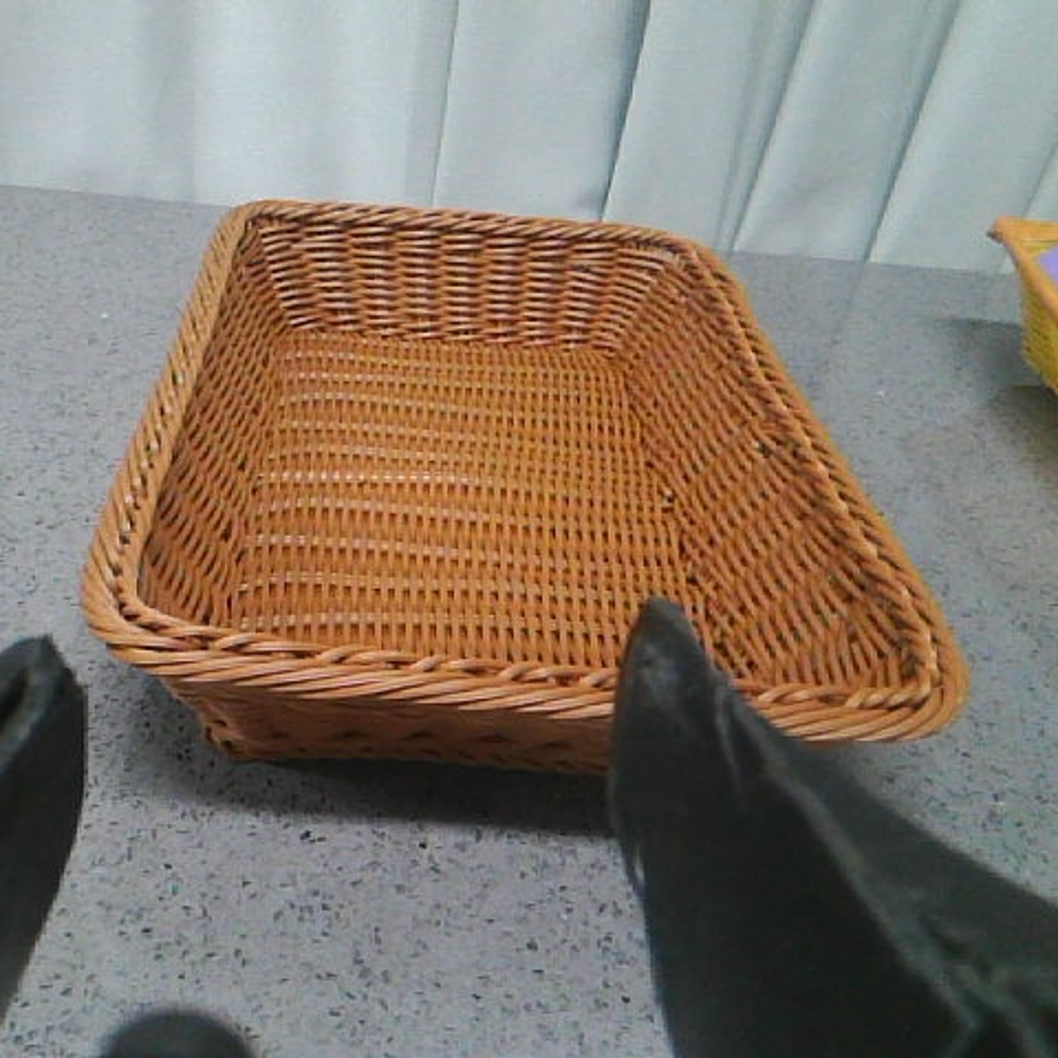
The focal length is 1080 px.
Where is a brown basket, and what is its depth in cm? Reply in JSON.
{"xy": [501, 466], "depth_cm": 46.1}
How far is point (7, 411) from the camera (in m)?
0.483
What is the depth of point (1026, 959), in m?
0.064
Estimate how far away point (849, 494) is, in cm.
36.1
